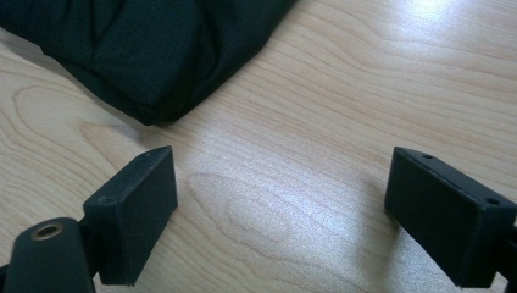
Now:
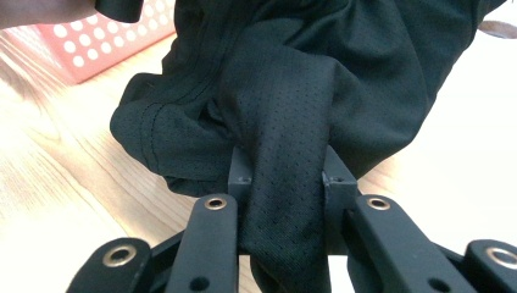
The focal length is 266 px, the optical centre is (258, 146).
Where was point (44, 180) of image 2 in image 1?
out of view
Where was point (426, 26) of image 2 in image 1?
out of view
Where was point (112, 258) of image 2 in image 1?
on the gripper
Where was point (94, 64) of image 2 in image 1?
out of view
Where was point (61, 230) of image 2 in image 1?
out of view
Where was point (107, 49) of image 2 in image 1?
out of view
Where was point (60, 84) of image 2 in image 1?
out of view
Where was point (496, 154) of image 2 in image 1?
out of view
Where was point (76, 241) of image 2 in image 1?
out of view
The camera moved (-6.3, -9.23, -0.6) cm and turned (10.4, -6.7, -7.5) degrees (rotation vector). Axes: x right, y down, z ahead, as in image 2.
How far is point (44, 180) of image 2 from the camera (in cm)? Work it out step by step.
Same point in image 1: out of view, so can't triangulate
Depth by eye: about 19.7 cm
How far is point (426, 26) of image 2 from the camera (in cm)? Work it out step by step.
Same point in image 1: out of view, so can't triangulate
Depth by eye: about 11.1 cm
